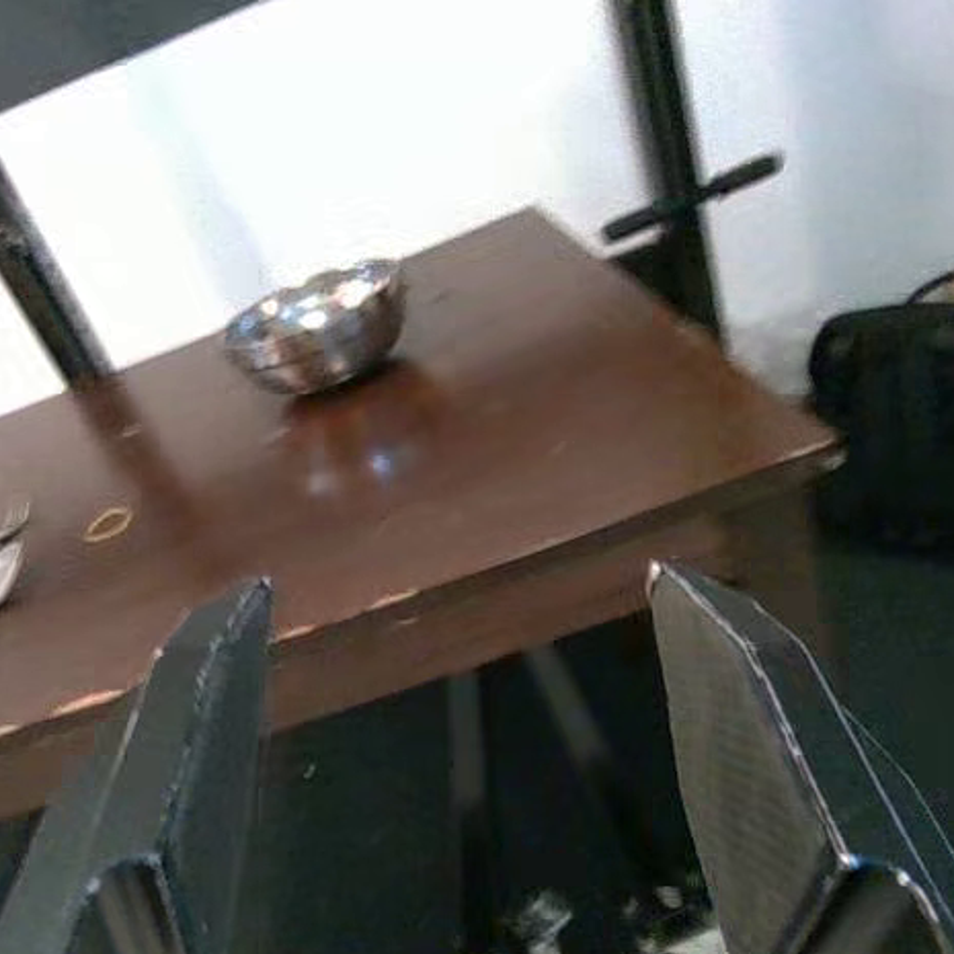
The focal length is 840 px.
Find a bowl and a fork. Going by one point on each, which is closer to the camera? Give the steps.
Bowl: pixel (314, 337), depth ≈ 58.5 cm
Fork: pixel (17, 511), depth ≈ 64.9 cm
Depths: 58.5 < 64.9
Answer: bowl
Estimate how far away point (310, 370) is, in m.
0.596
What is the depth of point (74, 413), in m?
0.825
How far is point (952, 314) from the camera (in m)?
1.009
